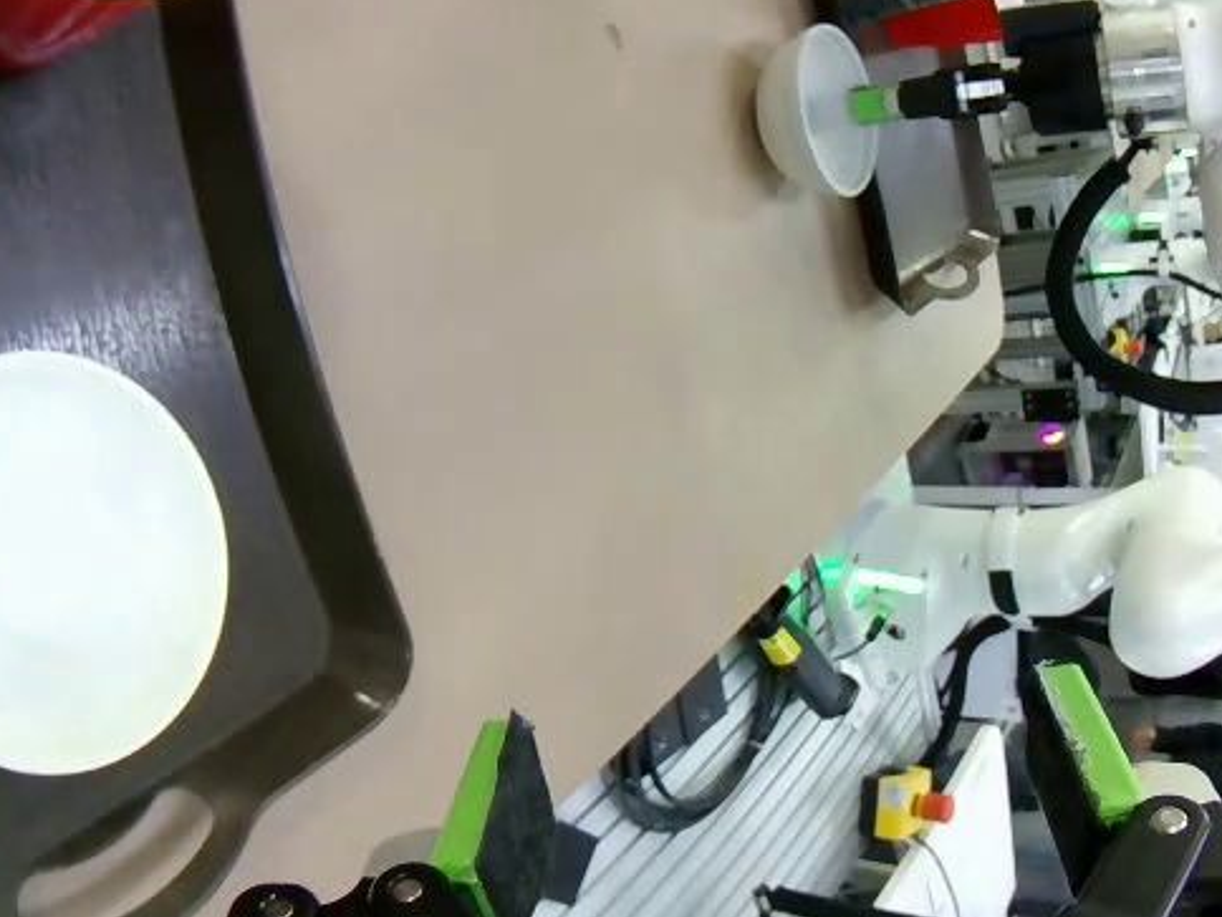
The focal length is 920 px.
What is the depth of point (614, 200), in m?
0.471
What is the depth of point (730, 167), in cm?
56.2
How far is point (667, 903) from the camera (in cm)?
68.4
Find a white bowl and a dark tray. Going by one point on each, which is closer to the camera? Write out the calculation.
White bowl: pixel (819, 99), depth ≈ 60.4 cm
Dark tray: pixel (930, 223), depth ≈ 82.4 cm
Comparison: 60.4 < 82.4
Closer: white bowl
